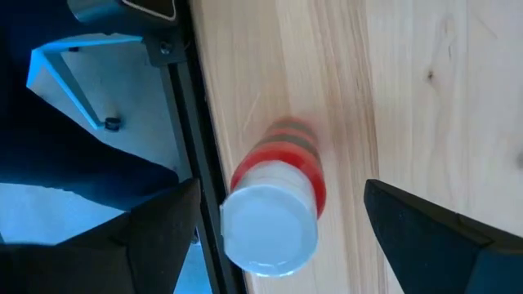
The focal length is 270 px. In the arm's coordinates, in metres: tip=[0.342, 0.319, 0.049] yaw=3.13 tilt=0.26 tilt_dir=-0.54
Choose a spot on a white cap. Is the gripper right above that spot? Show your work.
White cap: at (273, 220)
Going straight down, the gripper lands at: (285, 190)
Gap right in the image ≈ 0.002 m
Gap up in the image ≈ 0.009 m (as if seen from straight overhead; perspective puts the point's pixel below the landing spot)
Image right, in the arm's axes = (cos(yaw), sin(yaw)) = (cos(3.13), sin(3.13)) = (-1.000, 0.012)
Image up, in the arm's axes = (-sin(yaw), cos(yaw)) = (-0.012, -1.000)
Move = gap right × image right + gap up × image up = 0.002 × (-1.000, 0.012) + 0.009 × (-0.012, -1.000) = (-0.002, -0.009) m
Target = tip + move = (0.342, 0.319) + (-0.002, -0.009) = (0.340, 0.310) m
Length of the move = √((-0.002)² + (-0.009)²) = 0.009 m
Lined up (within 0.02 m)? 0.009 < 0.02, so yes
